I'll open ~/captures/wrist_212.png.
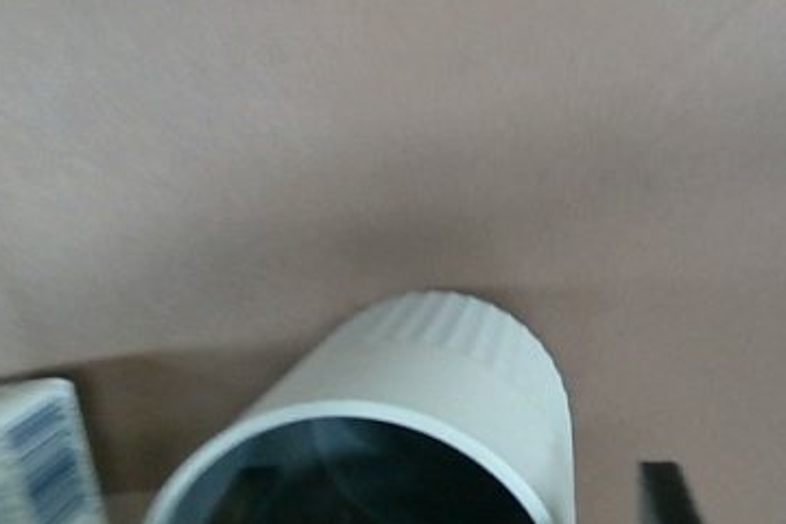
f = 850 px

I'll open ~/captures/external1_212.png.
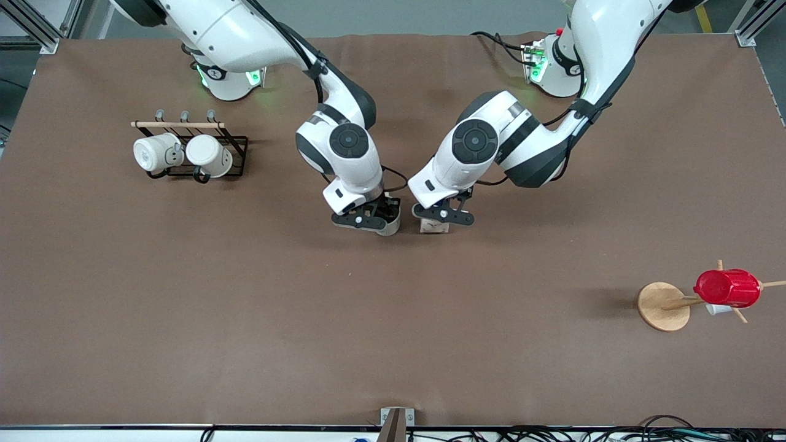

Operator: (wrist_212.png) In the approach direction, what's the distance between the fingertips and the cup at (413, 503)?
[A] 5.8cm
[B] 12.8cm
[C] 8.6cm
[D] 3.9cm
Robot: A
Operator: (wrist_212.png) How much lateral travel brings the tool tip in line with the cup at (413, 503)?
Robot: left 1.6cm
